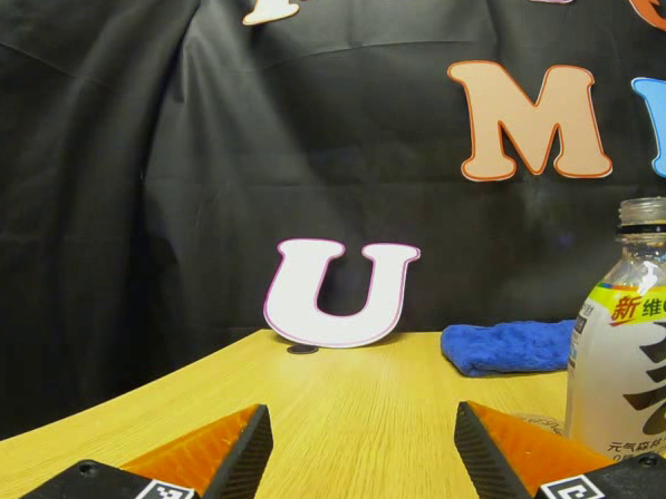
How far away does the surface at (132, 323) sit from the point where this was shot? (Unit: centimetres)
~67.9 centimetres
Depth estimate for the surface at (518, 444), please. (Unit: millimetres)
~93 millimetres
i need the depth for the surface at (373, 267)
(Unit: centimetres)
~74.2 centimetres
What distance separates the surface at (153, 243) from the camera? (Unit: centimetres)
~71.0 centimetres
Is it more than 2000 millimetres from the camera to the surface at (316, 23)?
no
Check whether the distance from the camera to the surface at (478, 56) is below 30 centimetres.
no
